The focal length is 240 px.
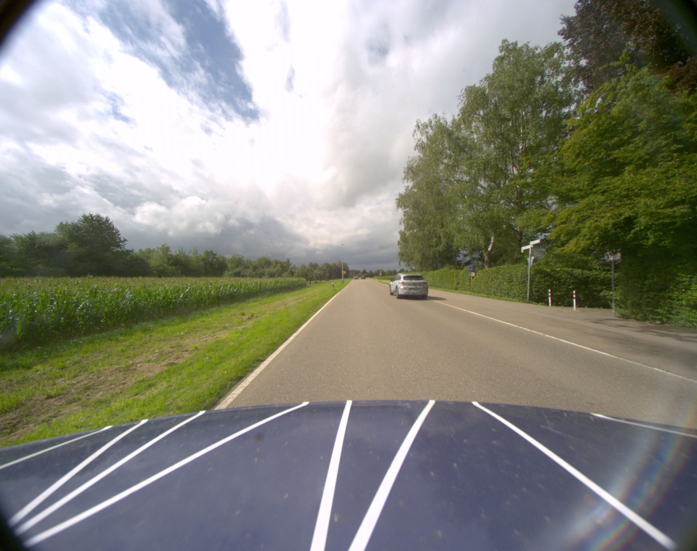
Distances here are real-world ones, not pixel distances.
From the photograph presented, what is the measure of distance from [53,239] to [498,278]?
64800mm

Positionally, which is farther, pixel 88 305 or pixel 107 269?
pixel 107 269

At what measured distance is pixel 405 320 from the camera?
887 cm

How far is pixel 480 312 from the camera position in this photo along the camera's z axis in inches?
419

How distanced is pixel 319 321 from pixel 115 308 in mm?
7188

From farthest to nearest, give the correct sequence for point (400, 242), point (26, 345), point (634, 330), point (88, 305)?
point (400, 242) > point (88, 305) > point (634, 330) > point (26, 345)

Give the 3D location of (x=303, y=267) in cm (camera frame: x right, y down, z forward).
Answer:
(-1204, -276, 6306)

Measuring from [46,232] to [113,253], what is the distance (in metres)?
10.3

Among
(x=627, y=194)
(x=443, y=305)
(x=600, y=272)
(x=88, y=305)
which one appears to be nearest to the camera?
(x=627, y=194)

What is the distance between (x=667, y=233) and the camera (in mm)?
6929

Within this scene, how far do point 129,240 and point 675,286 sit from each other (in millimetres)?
67311

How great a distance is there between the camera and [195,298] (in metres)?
13.3

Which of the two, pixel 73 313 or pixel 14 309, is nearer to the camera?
pixel 14 309

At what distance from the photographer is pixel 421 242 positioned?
38572mm

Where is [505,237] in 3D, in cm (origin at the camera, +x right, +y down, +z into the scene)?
(1277, -334, 2002)

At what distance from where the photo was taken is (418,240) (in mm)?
37194

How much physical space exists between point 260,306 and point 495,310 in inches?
526

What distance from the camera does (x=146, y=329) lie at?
8.45m

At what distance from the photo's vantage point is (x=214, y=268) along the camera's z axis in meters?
73.1

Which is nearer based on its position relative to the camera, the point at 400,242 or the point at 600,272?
the point at 600,272

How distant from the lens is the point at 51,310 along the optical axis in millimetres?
7384

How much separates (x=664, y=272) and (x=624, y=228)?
2.00 metres

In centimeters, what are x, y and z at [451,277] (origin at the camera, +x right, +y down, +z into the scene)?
(1121, -4, 2707)
